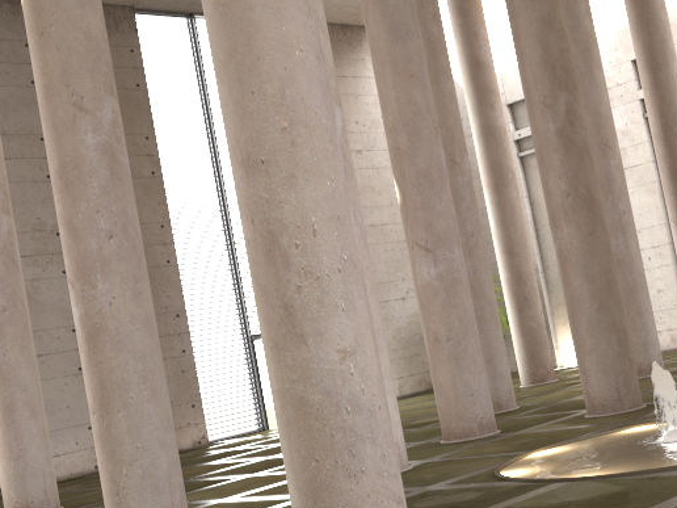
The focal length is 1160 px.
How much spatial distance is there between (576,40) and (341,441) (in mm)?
15900

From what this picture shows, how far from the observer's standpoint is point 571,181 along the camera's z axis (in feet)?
53.3

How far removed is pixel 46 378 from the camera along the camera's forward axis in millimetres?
24855

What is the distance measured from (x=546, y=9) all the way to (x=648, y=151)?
43.3 feet

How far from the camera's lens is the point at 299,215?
8038 mm

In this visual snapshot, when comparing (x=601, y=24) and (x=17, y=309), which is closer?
(x=17, y=309)

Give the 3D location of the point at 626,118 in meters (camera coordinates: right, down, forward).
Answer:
(7.31, -3.43, 29.10)

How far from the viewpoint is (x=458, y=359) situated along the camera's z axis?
16485 mm

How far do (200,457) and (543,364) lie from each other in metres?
7.79

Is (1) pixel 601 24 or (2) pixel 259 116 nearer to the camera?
(2) pixel 259 116

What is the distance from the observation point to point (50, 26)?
12.0 m

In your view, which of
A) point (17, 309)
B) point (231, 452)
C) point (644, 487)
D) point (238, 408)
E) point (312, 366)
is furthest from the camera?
point (238, 408)

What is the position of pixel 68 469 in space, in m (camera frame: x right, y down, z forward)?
(-5.60, 4.49, 24.81)

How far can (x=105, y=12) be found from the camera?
27.5 meters

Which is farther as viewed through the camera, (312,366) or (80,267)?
(80,267)

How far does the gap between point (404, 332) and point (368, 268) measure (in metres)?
17.7

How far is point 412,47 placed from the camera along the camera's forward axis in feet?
55.5

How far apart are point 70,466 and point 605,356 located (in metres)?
13.2

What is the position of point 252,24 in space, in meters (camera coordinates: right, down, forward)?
(-0.59, -1.60, 8.15)

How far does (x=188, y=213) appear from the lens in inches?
1106

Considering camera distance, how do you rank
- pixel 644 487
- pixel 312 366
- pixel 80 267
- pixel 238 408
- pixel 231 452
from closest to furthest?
1. pixel 312 366
2. pixel 644 487
3. pixel 80 267
4. pixel 231 452
5. pixel 238 408

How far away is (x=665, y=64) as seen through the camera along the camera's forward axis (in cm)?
2258

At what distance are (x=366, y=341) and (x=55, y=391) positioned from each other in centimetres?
1803
